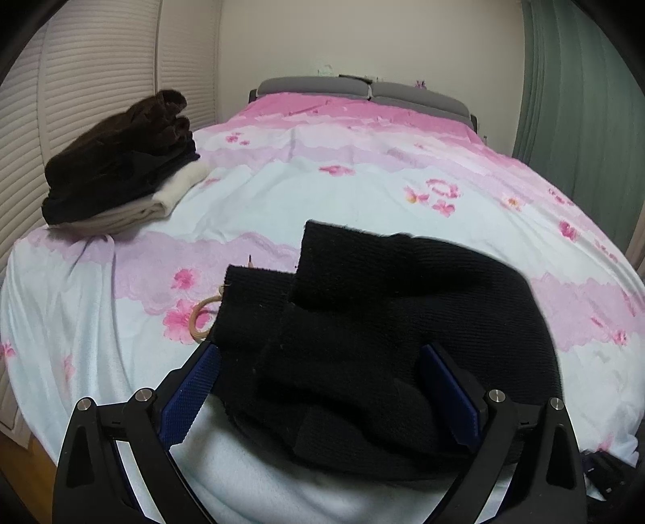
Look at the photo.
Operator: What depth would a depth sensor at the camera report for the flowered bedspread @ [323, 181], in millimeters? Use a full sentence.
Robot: In camera coordinates, the flowered bedspread @ [323, 181] has a depth of 374 millimeters.
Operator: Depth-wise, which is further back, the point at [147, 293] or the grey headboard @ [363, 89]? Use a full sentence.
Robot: Depth comparison of the point at [147, 293] and the grey headboard @ [363, 89]: the farther is the grey headboard @ [363, 89].
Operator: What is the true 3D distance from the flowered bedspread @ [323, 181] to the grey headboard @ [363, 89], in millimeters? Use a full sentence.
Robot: Measured point to point, the flowered bedspread @ [323, 181] and the grey headboard @ [363, 89] are 1800 millimeters apart.
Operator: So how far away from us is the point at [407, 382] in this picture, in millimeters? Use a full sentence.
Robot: The distance between the lens and the point at [407, 382] is 101 millimeters.
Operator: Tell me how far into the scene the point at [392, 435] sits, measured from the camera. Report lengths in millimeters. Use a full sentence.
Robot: The distance from the camera to the point at [392, 435] is 84 millimeters.
